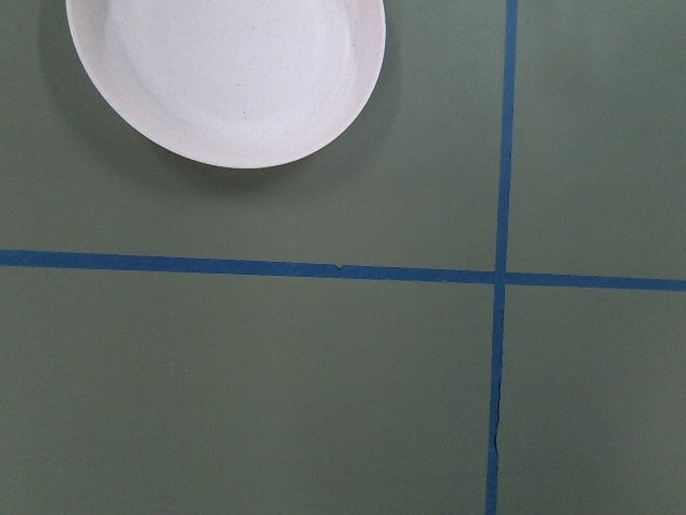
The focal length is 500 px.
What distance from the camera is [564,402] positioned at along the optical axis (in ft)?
1.357

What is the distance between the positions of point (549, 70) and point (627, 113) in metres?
0.085

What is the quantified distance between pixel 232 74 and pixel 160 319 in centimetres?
17.2

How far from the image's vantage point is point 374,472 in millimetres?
370

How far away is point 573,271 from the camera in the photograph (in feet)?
1.366

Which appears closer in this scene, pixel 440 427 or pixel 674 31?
pixel 440 427

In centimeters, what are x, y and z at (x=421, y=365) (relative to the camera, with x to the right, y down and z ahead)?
(6.0, 8.1, 38.0)

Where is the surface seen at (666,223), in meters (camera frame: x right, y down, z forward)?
(0.288, -0.032, 0.442)

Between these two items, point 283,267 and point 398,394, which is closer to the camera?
point 283,267

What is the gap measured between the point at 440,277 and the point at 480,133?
0.389 ft

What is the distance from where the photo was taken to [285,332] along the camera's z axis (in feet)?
1.157

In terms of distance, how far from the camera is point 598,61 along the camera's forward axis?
1.387 feet

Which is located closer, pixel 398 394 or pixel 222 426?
pixel 222 426

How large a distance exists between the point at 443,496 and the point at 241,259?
23.9cm

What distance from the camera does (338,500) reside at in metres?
0.363

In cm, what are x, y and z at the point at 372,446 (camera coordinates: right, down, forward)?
(2.2, 13.9, 37.0)

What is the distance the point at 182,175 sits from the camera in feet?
1.096

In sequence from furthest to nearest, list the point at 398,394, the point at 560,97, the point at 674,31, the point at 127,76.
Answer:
the point at 674,31 → the point at 560,97 → the point at 398,394 → the point at 127,76

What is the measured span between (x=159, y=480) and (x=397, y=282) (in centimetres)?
21.3

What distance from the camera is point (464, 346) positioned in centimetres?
38.9

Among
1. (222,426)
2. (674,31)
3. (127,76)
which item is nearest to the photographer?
(127,76)

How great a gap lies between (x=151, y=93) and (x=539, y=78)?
0.300 meters

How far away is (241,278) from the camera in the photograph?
34.4cm
